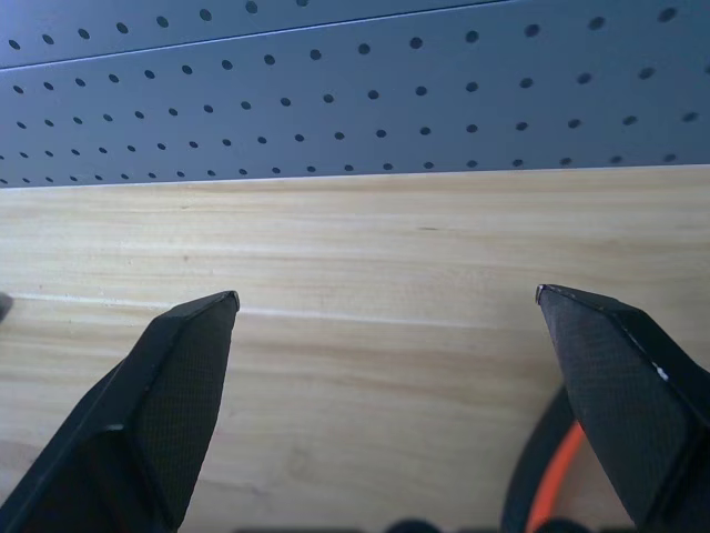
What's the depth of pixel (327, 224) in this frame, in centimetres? 24.6
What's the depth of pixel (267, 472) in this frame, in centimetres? 17.3
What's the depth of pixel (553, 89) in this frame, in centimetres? 19.9
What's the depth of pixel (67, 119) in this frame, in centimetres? 27.0
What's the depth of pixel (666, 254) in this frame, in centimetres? 19.3
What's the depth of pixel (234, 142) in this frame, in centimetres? 26.1
